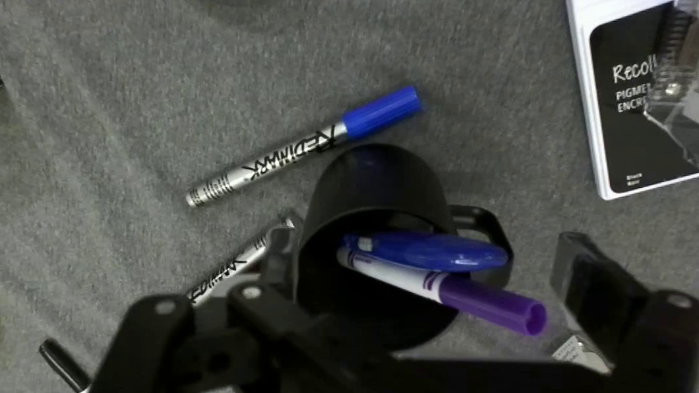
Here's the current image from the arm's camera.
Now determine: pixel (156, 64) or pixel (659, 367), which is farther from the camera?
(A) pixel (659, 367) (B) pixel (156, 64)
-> B
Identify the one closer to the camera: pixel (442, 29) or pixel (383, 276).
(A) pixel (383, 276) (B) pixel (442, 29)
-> A
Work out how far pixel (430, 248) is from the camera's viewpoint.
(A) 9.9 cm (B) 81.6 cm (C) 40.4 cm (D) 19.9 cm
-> D
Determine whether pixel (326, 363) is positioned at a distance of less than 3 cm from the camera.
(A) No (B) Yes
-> A
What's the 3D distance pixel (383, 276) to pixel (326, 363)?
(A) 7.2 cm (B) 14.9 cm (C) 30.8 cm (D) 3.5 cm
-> B
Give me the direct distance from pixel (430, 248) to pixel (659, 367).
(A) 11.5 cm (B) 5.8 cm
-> A
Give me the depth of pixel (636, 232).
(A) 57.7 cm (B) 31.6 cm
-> B
